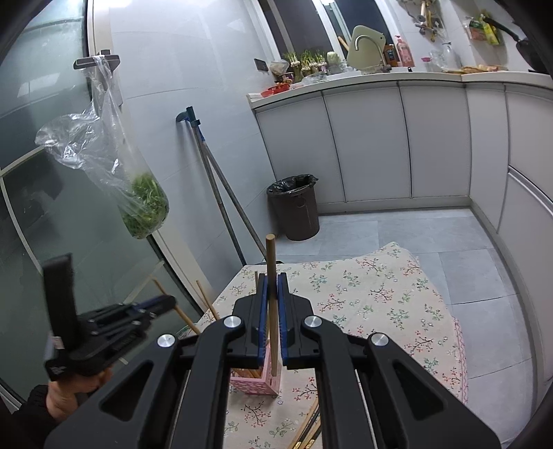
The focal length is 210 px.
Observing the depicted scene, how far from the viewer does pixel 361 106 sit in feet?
2.86

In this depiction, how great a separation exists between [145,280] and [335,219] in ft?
3.56

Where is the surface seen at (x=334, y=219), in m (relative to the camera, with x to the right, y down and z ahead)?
(0.371, -0.051, 1.249)

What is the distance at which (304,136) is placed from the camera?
1079 millimetres

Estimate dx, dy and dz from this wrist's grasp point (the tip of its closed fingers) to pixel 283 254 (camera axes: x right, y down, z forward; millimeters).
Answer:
(56, 100, 998)

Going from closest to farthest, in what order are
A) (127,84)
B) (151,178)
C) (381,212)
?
(151,178) < (127,84) < (381,212)

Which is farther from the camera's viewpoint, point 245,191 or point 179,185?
point 245,191

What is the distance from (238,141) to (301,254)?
0.65 meters

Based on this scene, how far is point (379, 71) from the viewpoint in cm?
98.3

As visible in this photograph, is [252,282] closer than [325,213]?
Yes

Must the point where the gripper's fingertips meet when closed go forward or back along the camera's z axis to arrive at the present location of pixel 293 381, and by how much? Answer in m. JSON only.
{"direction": "forward", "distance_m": 0.187}

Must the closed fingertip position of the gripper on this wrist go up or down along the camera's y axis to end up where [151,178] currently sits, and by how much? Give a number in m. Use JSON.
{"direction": "up", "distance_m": 0.123}

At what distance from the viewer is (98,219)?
33.1cm

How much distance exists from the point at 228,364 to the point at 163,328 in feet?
1.70

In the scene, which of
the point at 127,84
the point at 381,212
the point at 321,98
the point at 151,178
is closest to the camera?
the point at 151,178

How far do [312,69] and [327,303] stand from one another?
1.62m

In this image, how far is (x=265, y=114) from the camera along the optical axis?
108.3cm

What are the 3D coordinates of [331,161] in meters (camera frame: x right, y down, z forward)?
(0.324, -0.369, 1.105)

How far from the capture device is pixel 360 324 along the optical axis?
14.55 inches

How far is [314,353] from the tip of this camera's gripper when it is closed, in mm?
67

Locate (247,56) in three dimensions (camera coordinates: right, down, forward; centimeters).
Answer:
(-16.2, -111.0, 103.2)

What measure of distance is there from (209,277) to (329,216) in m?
0.84

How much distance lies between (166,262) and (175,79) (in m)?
0.66

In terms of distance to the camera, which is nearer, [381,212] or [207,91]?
[207,91]

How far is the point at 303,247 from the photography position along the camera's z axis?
111.9 centimetres

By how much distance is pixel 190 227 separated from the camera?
2.302ft

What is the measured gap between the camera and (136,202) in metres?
0.28
